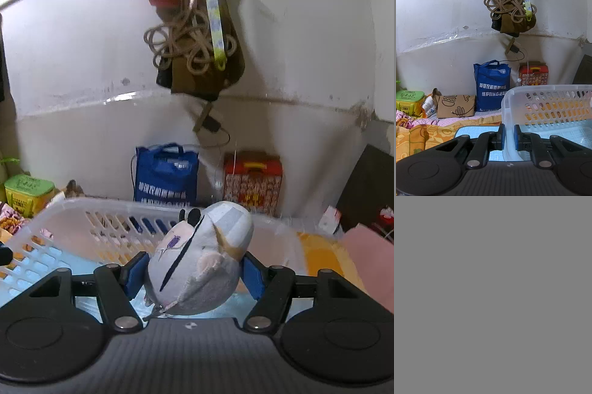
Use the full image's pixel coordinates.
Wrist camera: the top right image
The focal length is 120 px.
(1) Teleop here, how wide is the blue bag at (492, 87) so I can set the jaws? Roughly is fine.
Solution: Width-wise, the blue bag at (492, 87) comes in at 24 cm.
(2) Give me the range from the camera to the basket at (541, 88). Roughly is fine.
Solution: Measured from the camera, the basket at (541, 88) is 25 cm away.
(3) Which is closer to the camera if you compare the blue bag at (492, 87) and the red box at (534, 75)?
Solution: Checking the blue bag at (492, 87) against the red box at (534, 75), the one with less depth is the blue bag.
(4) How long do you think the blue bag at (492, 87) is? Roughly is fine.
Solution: At full length, the blue bag at (492, 87) measures close to 37 cm.
